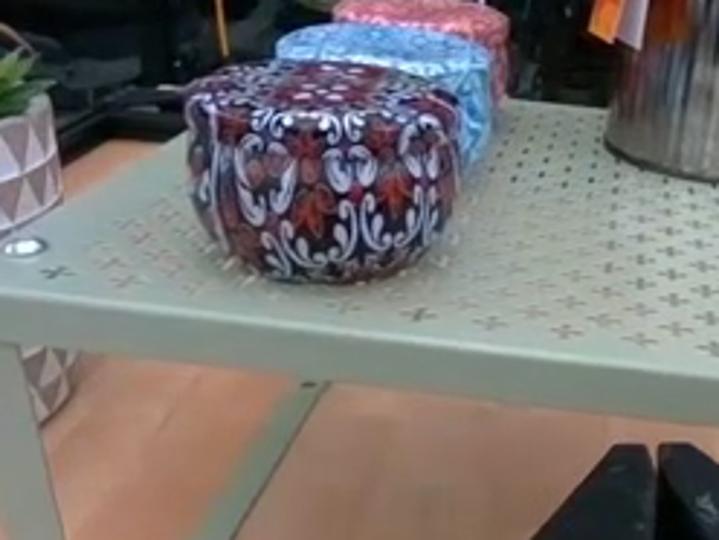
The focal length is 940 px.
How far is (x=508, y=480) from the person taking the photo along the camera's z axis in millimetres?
364

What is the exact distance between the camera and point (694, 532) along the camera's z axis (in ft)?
0.252

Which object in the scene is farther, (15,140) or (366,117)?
(15,140)

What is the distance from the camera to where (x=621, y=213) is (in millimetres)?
255

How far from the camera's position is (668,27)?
28.0 centimetres

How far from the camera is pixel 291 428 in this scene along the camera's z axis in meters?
0.399

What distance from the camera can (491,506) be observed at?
34.9cm

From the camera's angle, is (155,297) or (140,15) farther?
(140,15)

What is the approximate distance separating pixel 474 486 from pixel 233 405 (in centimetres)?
11.7

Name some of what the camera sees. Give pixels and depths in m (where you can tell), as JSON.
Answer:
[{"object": "blue holder", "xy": [459, 82]}, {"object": "pink holder", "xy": [427, 18]}, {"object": "purple holder", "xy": [320, 172], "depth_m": 0.191}]

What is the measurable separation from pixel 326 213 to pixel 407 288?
0.026 metres

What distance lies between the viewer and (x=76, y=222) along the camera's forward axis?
242mm

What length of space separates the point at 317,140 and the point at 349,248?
0.024 m

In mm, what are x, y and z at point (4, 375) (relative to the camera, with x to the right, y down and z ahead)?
(-74, 23, 220)

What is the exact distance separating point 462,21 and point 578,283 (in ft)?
0.410

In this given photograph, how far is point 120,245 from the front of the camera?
0.228 meters

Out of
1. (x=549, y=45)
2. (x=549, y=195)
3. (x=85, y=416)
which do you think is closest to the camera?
(x=549, y=195)

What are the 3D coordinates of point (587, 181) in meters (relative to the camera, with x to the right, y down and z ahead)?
(0.069, -0.027, 0.279)
